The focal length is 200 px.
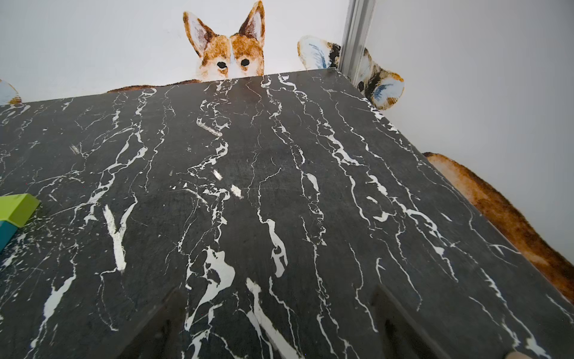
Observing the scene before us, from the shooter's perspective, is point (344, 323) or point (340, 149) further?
point (340, 149)

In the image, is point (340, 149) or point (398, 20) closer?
point (340, 149)

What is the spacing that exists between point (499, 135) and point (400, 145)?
94 millimetres

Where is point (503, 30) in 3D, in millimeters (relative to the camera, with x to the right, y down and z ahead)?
(231, -145, 207)

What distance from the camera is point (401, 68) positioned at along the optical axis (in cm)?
31.8

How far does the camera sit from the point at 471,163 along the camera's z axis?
9.65 inches

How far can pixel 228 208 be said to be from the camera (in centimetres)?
20.3

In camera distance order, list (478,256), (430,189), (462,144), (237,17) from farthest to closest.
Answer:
1. (237,17)
2. (462,144)
3. (430,189)
4. (478,256)

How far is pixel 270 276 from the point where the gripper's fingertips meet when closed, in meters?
0.070

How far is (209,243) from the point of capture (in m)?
0.180

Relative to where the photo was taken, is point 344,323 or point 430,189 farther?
point 430,189

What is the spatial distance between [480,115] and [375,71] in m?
0.185

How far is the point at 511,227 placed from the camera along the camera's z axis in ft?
0.712

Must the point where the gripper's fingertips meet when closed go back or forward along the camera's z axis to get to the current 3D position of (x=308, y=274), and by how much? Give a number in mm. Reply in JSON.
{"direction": "forward", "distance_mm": 67}

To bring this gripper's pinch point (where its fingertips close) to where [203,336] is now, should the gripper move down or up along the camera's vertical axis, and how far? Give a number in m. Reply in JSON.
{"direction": "down", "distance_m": 0.049}

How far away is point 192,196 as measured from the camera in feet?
0.700

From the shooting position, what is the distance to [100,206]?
20.7 centimetres

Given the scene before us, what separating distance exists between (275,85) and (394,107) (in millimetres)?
209

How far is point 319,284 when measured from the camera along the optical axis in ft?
0.518

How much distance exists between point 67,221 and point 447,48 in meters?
0.469

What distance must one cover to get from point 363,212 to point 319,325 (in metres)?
0.102

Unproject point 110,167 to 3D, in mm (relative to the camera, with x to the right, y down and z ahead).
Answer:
(-204, -16, 243)

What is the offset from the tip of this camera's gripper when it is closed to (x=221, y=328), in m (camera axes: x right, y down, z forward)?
(-0.042, 0.045, 0.046)

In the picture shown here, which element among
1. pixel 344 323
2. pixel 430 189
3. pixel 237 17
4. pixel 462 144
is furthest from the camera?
pixel 237 17

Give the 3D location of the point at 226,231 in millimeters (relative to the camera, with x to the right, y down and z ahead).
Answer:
(-49, 43, 187)

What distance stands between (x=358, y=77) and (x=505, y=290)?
37.3 centimetres

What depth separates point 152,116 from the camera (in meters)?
0.311
